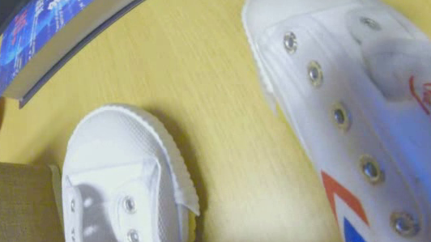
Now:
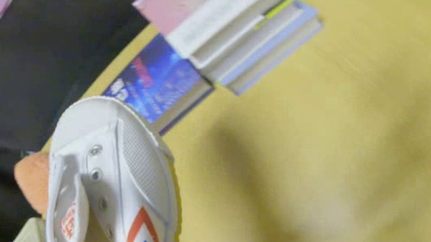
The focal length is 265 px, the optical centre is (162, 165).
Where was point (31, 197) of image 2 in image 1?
out of view
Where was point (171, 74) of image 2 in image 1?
out of view
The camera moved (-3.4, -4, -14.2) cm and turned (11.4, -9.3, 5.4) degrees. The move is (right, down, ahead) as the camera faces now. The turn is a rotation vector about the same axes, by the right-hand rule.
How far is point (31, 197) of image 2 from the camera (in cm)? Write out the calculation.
Same point in image 1: out of view, so can't triangulate
Depth: about 47.3 cm
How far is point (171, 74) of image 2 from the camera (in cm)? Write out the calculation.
Same point in image 1: out of view, so can't triangulate
Depth: about 35.8 cm
